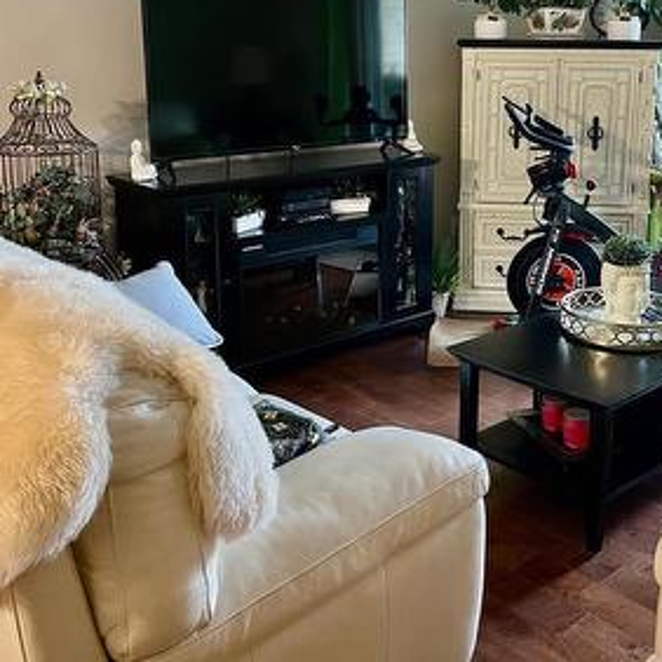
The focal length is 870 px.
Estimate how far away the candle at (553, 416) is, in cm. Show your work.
Edges: (553, 398), (550, 434)
Physical size ≈ 11.0 cm
Size in the image = √((553 − 550)² + (434 − 398)²) = 36 px
Distance = focal length × physical size / size in the image = 870 × 11.0 / 36 = 265.8 cm
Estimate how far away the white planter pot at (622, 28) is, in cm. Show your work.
Edges: (603, 28), (642, 28)
Physical size ≈ 19.2 cm
Size in the image = 642 − 603 = 39 px
Distance = focal length × physical size / size in the image = 870 × 19.2 / 39 = 428.3 cm
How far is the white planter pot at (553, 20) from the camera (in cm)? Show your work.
Edges: (525, 20), (586, 20)
Physical size ≈ 30.4 cm
Size in the image = 586 − 525 = 61 px
Distance = focal length × physical size / size in the image = 870 × 30.4 / 61 = 433.6 cm
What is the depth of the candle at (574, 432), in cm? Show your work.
Edges: (577, 408), (575, 450)
Physical size ≈ 12.5 cm
Size in the image = √((577 − 575)² + (450 − 408)²) = 42 px
Distance = focal length × physical size / size in the image = 870 × 12.5 / 42 = 258.9 cm
